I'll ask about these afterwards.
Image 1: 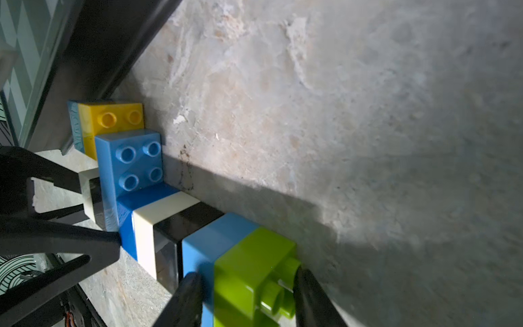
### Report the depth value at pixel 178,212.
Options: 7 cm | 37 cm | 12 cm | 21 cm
12 cm

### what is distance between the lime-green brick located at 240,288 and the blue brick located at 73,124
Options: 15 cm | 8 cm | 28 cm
15 cm

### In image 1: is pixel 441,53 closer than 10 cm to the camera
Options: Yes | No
Yes

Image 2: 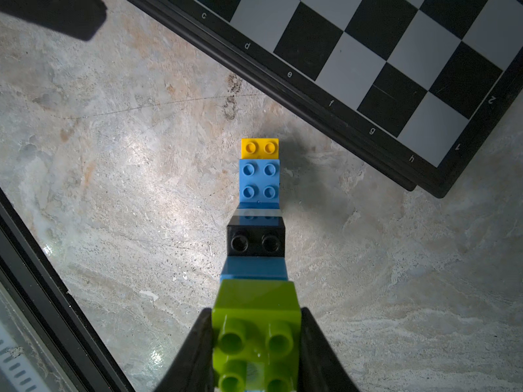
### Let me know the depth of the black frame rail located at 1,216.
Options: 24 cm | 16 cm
24 cm

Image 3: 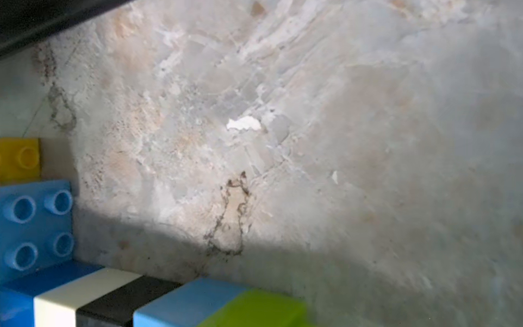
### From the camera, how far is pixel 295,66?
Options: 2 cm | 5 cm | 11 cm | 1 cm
11 cm

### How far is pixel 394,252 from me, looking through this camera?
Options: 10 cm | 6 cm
10 cm

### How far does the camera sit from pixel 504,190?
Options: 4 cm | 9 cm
9 cm

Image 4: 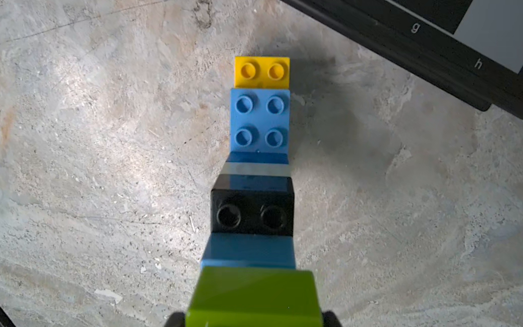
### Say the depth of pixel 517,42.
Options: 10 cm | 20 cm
20 cm

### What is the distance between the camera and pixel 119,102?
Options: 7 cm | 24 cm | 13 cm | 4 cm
24 cm

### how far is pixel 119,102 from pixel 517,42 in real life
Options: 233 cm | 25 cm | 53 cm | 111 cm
25 cm

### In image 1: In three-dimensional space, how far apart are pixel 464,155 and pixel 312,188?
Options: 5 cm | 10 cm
5 cm

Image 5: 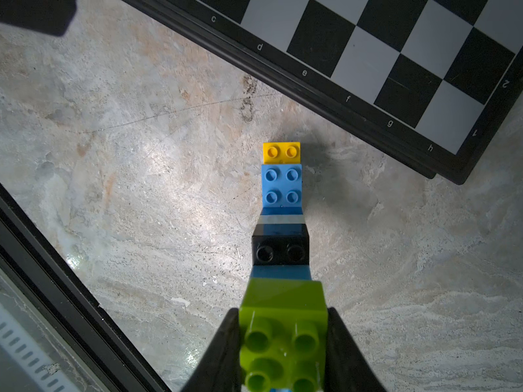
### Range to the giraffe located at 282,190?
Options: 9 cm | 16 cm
16 cm

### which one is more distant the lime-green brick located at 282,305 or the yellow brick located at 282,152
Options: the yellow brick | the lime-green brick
the yellow brick

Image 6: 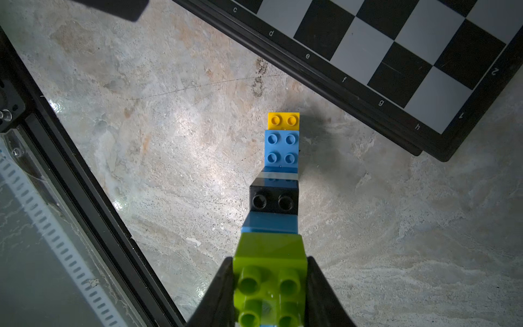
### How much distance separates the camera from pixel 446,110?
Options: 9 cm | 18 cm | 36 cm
18 cm

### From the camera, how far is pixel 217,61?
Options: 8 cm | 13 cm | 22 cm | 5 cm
22 cm

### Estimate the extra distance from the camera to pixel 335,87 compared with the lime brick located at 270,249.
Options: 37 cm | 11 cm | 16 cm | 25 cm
11 cm

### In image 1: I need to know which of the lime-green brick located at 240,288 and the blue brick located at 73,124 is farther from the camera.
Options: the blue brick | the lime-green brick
the blue brick

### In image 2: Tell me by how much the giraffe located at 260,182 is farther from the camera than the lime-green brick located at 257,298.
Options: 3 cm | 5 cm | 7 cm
7 cm

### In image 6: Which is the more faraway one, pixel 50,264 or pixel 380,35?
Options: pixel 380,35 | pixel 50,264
pixel 50,264

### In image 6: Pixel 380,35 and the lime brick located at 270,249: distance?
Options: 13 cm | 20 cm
20 cm

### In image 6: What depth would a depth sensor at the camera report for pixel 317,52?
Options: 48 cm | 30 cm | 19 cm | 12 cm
19 cm

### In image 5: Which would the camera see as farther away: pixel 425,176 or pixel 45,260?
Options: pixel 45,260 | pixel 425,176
pixel 45,260

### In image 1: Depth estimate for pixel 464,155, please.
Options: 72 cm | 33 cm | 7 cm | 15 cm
7 cm

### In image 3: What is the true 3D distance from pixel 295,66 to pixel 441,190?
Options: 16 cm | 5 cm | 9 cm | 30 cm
5 cm

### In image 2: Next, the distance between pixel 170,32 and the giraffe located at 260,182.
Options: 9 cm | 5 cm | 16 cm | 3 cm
16 cm

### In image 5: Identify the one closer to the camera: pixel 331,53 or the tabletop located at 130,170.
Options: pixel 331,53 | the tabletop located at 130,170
pixel 331,53

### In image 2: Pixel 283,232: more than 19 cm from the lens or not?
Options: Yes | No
No

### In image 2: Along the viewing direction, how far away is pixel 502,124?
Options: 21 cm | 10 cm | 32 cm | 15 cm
21 cm

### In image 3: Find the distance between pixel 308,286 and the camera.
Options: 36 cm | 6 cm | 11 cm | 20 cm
11 cm

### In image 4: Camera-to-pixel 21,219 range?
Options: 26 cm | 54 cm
26 cm

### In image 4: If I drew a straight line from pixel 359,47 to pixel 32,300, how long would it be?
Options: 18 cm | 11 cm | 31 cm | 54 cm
31 cm

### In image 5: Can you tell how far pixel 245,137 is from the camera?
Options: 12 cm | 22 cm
22 cm

